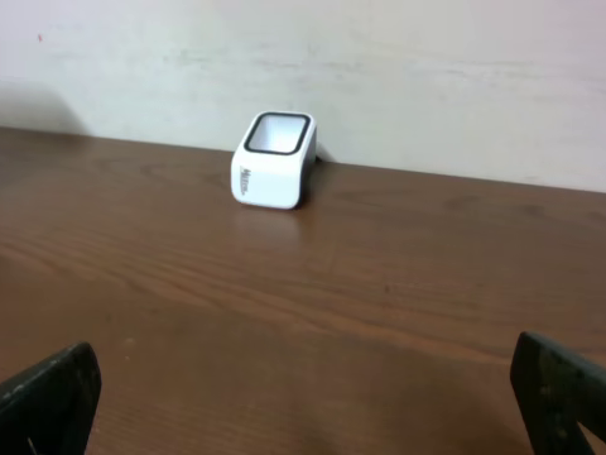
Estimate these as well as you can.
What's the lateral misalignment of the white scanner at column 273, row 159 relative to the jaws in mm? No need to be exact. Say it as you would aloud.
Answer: Left by thirty-two millimetres
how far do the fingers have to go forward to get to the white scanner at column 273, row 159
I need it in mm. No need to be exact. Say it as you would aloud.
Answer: Three hundred ninety-four millimetres
